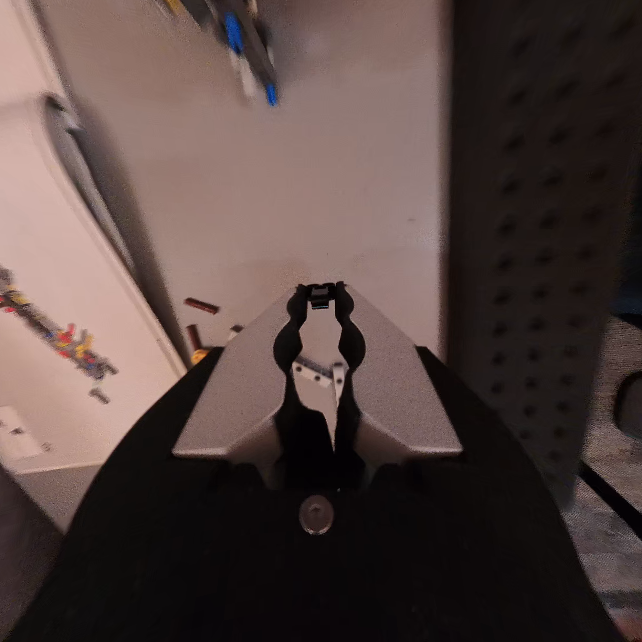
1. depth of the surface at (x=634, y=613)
131.4 cm
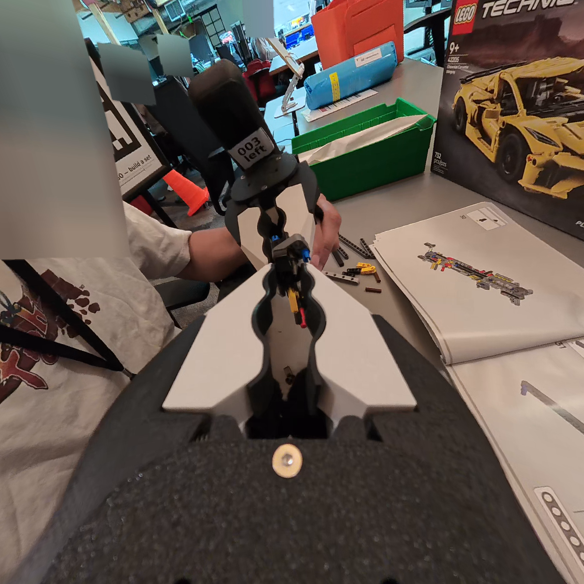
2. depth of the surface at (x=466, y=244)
37.9 cm
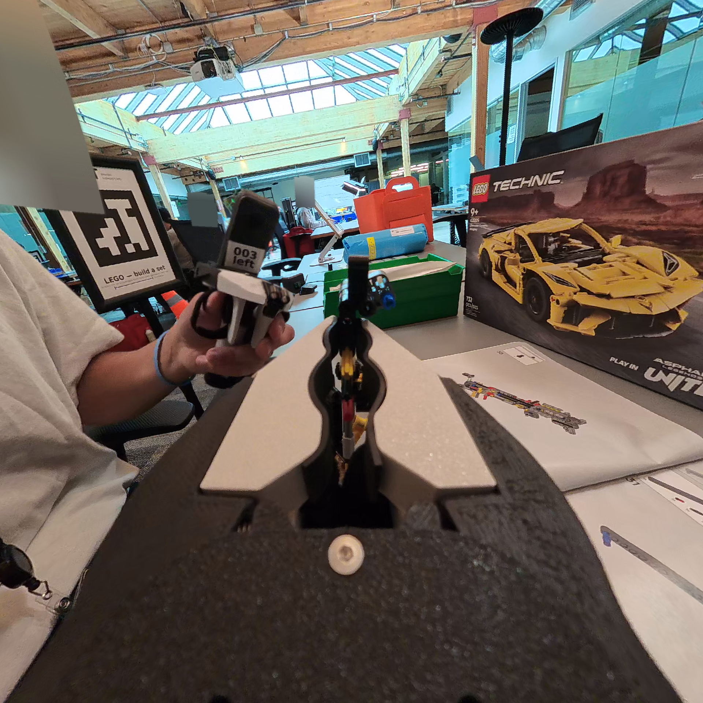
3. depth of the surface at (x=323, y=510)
22.4 cm
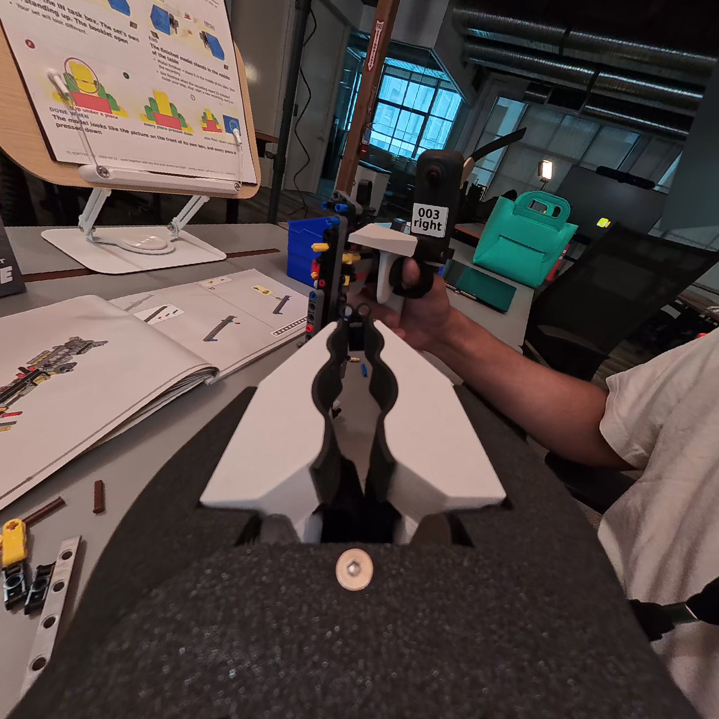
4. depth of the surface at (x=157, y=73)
39.6 cm
